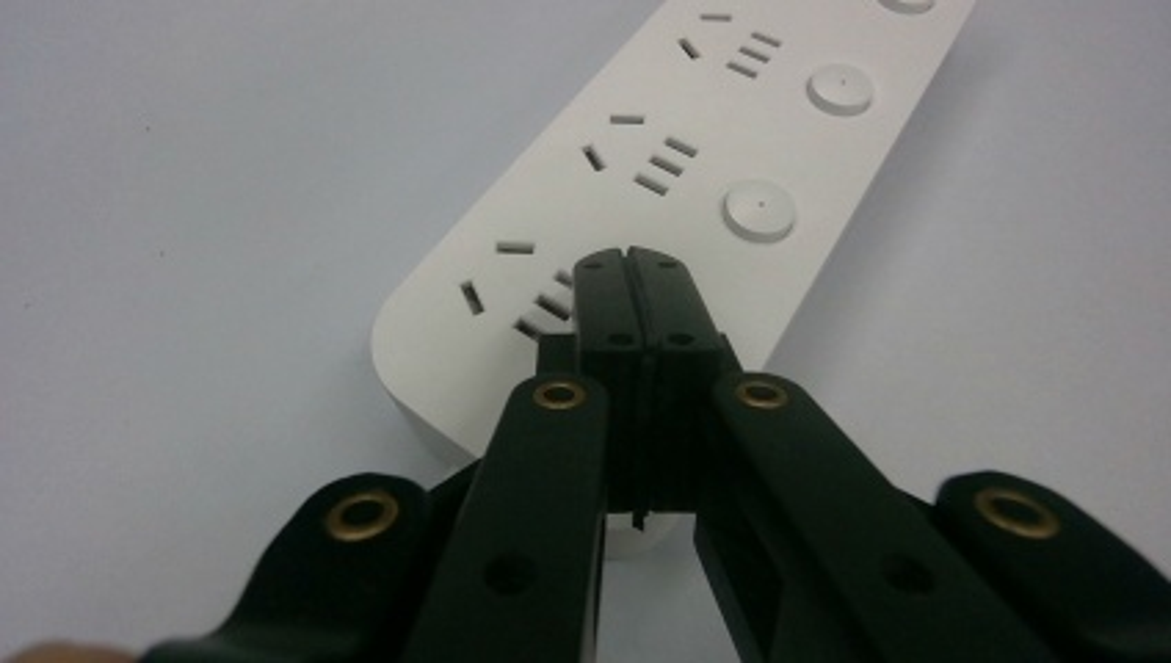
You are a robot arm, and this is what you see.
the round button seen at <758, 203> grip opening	14 millimetres.
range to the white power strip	132 millimetres.
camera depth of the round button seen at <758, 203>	123 millimetres.
